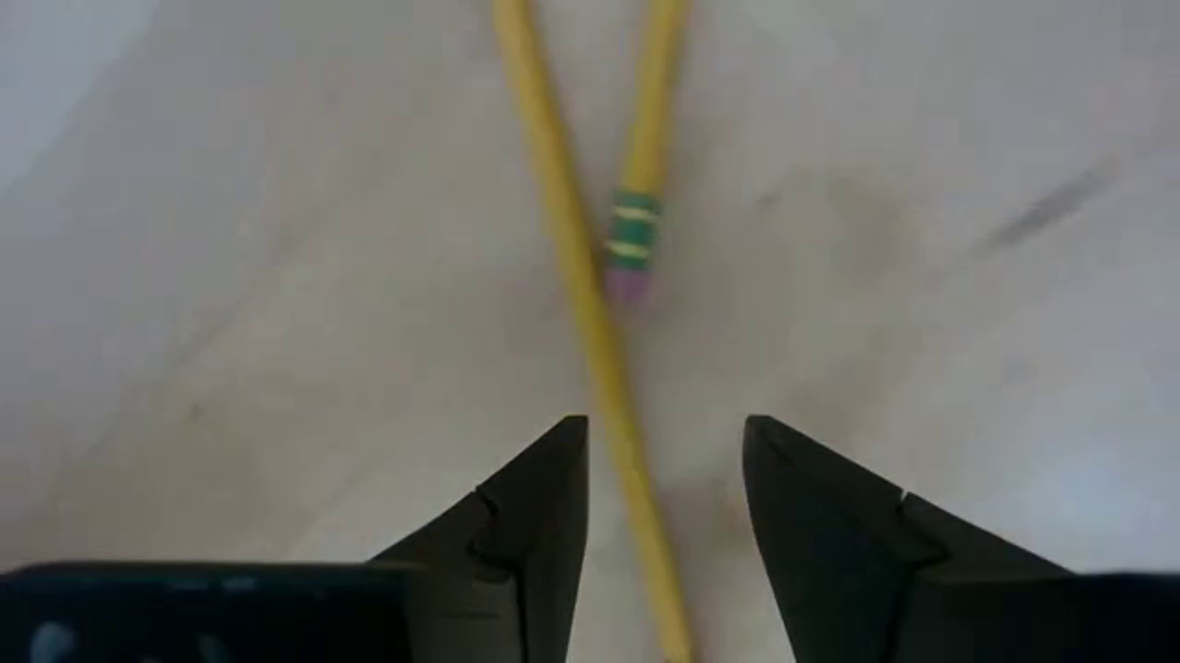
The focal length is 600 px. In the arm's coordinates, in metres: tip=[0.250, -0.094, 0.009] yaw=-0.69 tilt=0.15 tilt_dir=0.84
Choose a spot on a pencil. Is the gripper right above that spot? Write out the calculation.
Pencil: at (589, 315)
Where the gripper would land: (643, 410)
Offset right in the picture: about -0.011 m
Offset up in the picture: about 0.021 m
Picture right, in the arm's axes = (cos(yaw), sin(yaw)) = (cos(-0.69), sin(-0.69)) = (0.771, -0.637)
Picture up, in the arm's axes = (-sin(yaw), cos(yaw)) = (0.637, 0.771)
Move = offset right * picture right + offset up * picture up = -0.011 * (0.771, -0.637) + 0.021 * (0.637, 0.771) = (0.005, 0.023) m
Target = tip + move = (0.250, -0.094) + (0.005, 0.023) = (0.255, -0.071) m
Distance to move = sqrt(0.005^2 + 0.023^2) = 0.024 m
Lined up (within 0.02 m)? 0.024 >= 0.02, so no
